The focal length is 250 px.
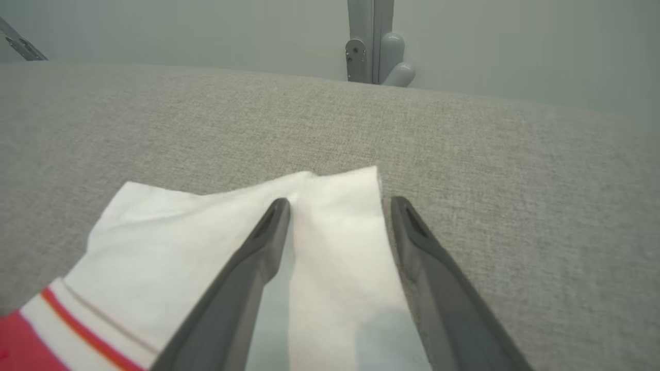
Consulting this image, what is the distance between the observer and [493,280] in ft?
0.359

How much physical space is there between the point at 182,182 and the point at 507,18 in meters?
0.450

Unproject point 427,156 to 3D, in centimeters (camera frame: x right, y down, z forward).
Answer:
(6.0, -1.6, 15.5)

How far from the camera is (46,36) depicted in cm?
59.3

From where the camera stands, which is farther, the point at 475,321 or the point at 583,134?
the point at 583,134

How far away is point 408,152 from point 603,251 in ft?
0.343

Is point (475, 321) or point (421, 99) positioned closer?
point (475, 321)

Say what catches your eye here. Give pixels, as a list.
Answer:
- white sleeve (181, 232)

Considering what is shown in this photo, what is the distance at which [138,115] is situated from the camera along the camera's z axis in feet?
0.649

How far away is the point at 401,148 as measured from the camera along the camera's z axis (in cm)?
16.0

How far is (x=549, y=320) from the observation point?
99mm

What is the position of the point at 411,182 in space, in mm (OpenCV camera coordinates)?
(47, -1, 143)

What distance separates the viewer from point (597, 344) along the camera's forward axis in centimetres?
9.2

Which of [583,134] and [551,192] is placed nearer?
[551,192]

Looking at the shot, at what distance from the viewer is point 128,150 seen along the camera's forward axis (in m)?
0.172

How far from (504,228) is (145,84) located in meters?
0.295

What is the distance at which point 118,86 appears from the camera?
22.9 centimetres

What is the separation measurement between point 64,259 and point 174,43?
547mm
